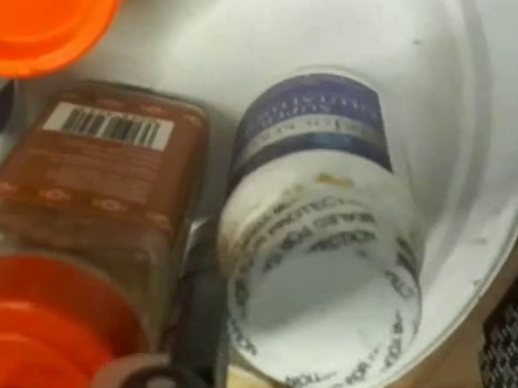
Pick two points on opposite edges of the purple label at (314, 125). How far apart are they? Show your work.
Actual size ≈ 3.6 cm
Edges: (238, 132), (382, 120)
Size in pixels = √((382 - 238)² + (132 - 120)²) = 144 px
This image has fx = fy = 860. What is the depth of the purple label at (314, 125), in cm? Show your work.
Depth = focal length · actual size / size in pixels = 860 · 3.6 / 144 = 21.5 cm
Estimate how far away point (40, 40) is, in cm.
18.1
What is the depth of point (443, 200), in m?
0.24
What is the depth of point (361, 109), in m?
0.21
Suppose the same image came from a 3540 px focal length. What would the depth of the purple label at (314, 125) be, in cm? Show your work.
Depth = focal length · actual size / size in pixels = 3540 · 3.6 / 144 = 88.5 cm
